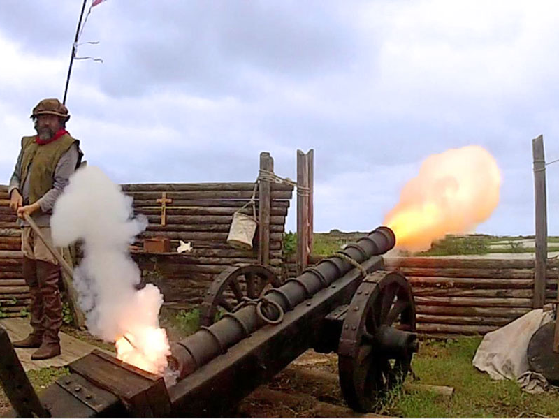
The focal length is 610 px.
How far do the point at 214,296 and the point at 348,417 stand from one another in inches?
63.6

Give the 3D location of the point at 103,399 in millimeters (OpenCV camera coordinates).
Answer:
(-791, 854, 2764)

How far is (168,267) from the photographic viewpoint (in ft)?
26.1

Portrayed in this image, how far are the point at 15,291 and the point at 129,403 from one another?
19.8 ft

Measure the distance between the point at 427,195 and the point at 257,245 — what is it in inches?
92.0

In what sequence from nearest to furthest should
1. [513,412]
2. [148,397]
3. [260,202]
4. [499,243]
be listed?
[148,397]
[513,412]
[260,202]
[499,243]

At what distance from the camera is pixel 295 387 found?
16.7 ft

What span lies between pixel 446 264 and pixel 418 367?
62.7 inches

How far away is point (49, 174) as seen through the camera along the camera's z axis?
5.39 m

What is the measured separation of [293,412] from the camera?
438 cm

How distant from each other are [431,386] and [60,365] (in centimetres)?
313

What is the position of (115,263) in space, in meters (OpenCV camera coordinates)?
(-0.99, 0.33, 3.70)

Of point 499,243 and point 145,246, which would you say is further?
point 499,243

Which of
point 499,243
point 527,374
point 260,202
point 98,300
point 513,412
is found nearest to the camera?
point 98,300

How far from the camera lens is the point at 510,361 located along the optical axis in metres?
5.67

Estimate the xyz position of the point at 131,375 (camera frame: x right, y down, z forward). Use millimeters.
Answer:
(-703, 789, 2918)

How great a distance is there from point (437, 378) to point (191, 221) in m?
3.79

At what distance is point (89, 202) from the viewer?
153 inches

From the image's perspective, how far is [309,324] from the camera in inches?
170

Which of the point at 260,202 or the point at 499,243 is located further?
the point at 499,243

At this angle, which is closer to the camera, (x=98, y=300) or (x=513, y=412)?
(x=98, y=300)

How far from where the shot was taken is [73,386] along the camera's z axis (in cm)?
291

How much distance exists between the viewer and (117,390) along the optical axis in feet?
9.18
